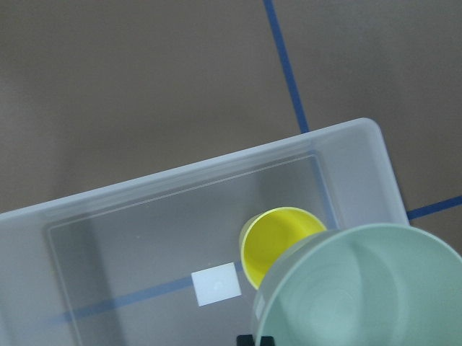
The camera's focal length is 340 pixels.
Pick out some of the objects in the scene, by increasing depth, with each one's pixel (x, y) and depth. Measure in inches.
- clear plastic bin: [112, 265]; 13.3 in
- yellow cup: [264, 238]; 14.0 in

